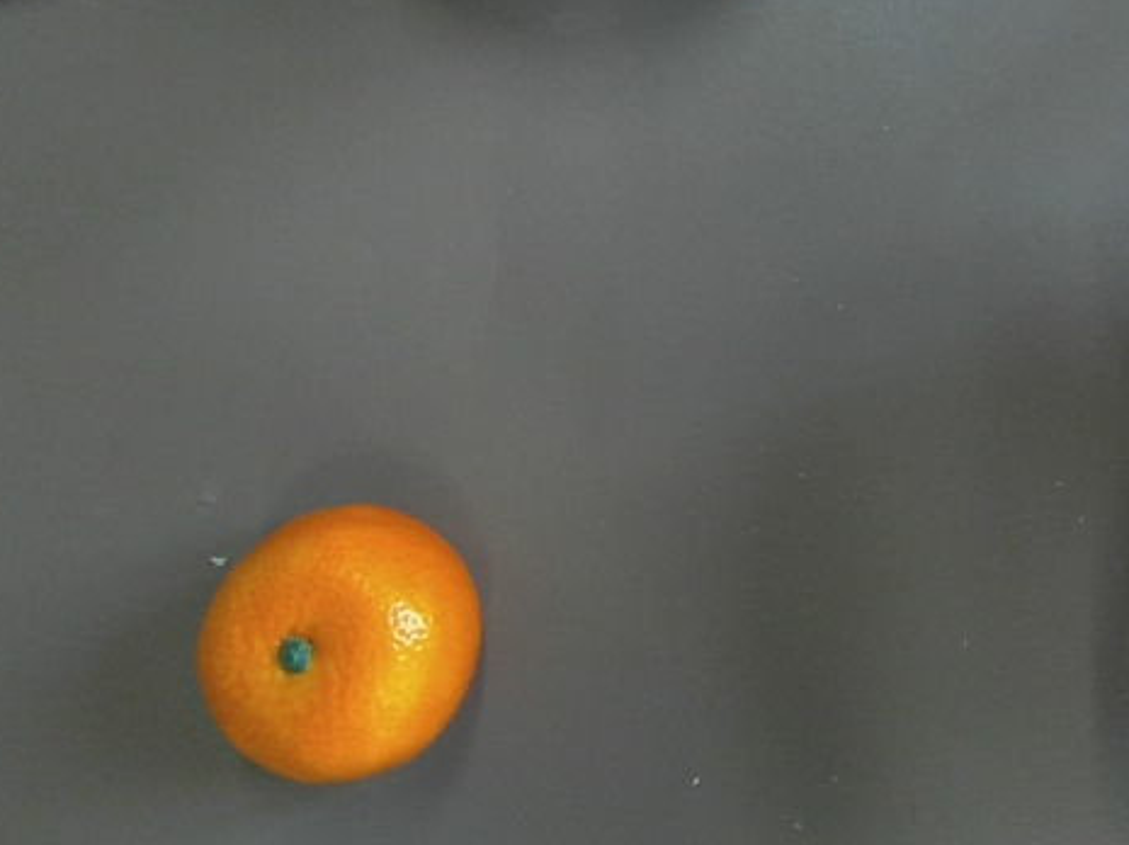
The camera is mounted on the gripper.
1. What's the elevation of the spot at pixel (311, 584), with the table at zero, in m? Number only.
0.054
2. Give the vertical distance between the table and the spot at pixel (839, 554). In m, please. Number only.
0.000
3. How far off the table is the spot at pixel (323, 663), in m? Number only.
0.056
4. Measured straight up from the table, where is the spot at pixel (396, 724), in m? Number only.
0.049
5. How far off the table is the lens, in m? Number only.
0.341
